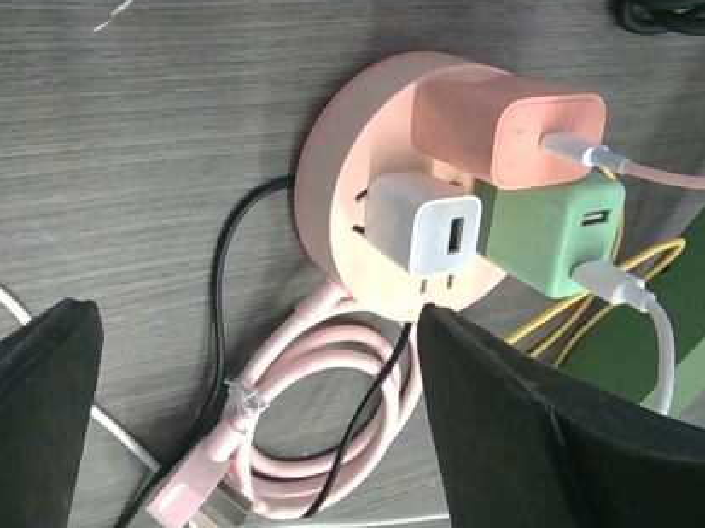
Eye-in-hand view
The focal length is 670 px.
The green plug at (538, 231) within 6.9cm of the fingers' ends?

No.

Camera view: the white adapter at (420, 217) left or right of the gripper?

right

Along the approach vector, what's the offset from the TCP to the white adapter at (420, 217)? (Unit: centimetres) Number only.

5.2

